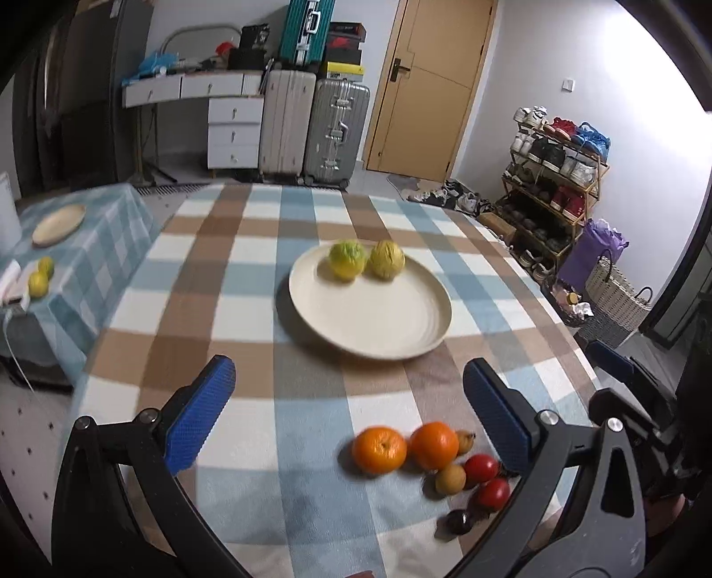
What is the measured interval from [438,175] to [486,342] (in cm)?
295.1

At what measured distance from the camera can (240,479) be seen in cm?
18.0

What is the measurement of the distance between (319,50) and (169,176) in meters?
1.506

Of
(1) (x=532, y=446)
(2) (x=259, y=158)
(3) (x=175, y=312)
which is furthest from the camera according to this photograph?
(2) (x=259, y=158)

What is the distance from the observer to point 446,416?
26.7 cm

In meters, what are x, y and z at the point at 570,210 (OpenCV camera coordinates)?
(1.449, -0.445, 1.319)

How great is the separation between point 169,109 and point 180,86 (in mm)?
804

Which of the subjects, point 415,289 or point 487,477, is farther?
point 415,289

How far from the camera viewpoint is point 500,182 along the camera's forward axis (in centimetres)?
224.7

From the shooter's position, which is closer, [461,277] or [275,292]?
[275,292]

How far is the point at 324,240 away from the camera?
0.496 metres

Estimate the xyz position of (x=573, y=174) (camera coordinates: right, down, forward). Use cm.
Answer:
(144.7, -67.7, 122.4)

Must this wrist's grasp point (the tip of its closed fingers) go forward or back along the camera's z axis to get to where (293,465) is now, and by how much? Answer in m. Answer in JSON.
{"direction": "forward", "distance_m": 0.070}

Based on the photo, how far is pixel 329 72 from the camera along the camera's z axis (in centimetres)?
158.1

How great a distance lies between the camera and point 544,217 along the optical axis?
5.344 ft

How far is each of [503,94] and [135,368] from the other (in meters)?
3.172

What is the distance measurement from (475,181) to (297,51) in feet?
7.131

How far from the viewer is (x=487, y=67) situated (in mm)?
2019

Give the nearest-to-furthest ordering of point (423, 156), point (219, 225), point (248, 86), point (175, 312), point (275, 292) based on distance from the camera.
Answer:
point (175, 312) < point (275, 292) < point (219, 225) < point (248, 86) < point (423, 156)

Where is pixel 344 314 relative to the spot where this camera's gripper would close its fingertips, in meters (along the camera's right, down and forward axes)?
(-0.007, 0.012, 0.228)

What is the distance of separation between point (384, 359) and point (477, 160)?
2934 millimetres

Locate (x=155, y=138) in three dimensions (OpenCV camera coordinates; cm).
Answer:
(-171.3, -123.7, 171.5)

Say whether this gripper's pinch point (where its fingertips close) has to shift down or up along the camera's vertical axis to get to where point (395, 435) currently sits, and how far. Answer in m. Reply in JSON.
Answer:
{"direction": "down", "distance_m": 0.107}

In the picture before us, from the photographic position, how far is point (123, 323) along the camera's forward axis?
0.853 ft

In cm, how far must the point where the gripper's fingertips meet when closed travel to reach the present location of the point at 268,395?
17.0

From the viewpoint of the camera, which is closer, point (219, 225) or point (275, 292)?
point (275, 292)

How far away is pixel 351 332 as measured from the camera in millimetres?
336
